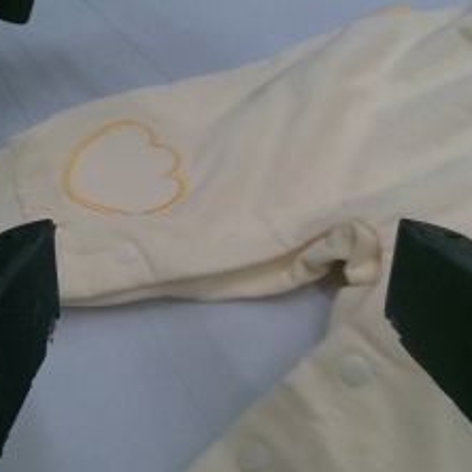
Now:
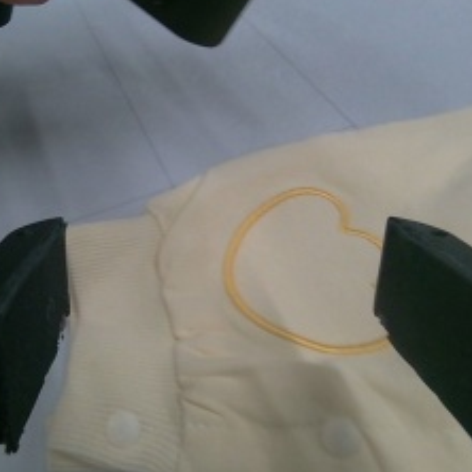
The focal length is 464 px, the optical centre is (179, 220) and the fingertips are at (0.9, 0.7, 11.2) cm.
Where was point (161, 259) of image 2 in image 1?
[16, 172]
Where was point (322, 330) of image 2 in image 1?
[129, 204]
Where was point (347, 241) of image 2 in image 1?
[154, 152]
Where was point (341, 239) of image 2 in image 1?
[150, 151]
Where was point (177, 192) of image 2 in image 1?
[29, 131]
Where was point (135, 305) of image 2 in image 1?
out of view
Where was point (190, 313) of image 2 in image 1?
[34, 201]
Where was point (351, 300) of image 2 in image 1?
[152, 185]
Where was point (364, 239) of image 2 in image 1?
[166, 150]
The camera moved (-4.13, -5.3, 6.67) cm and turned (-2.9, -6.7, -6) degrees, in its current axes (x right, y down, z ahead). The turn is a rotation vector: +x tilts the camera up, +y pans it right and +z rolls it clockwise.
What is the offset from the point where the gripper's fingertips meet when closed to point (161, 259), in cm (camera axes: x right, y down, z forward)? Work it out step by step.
Same point in image 1: (16, 172)
Lens distortion: small
Corrected for the turn = (16, 172) rotated by (2.9, 6.7, 6) degrees = (81, 136)
Parallax in y = 136 − 259 = -123 px
Pixels from centre = 136 − 220 = -84 px
Depth = (focal length × move down − pixels from centre × move ahead) ÷ parallax = (464 × (-5.3) − (-84) × 6.67) ÷ (-123) = (-2459.2 − (-560.28)) ÷ (-123) = -1898.92 ÷ (-123) = 15.4 cm
Right of the camera = (x − centre x) × depth ÷ focal length = (161 − 179) × 15.4 ÷ 464 = -0.6 cm
Down from the camera = (y − centre y) × depth ÷ focal length = (259 − 220) × 15.4 ÷ 464 = 1.3 cm
From the fingertips = (right, down, depth) − fingertips = (-0.6, 1.3, 15.4) − (0.9, 0.7, 11.2) = (-1.5, 0.6, 4.2) cm
Between the fingers? no
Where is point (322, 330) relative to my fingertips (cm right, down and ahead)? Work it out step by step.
Same point in image 1: (129, 204)
Lens distortion: small
Corrected for the turn = (129, 204) rotated by (2.9, 6.7, 6) degrees = (186, 178)
Parallax in y = 178 − 330 = -152 px
Pixels from centre = 178 − 220 = -42 px
Depth = (focal length × move down − pixels from centre × move ahead) ÷ parallax = (464 × (-5.3) − (-42) × 6.67) ÷ (-152) = (-2459.2 − (-280.14)) ÷ (-152) = -2179.06 ÷ (-152) = 14.3 cm
Right of the camera = (x − centre x) × depth ÷ focal length = (322 − 179) × 14.3 ÷ 464 = 4.4 cm
Down from the camera = (y − centre y) × depth ÷ focal length = (330 − 220) × 14.3 ÷ 464 = 3.4 cm
From the fingertips = (right, down, depth) − fingertips = (4.4, 3.4, 14.3) − (0.9, 0.7, 11.2) = (3.5, 2.7, 3.1) cm
Between the fingers? no
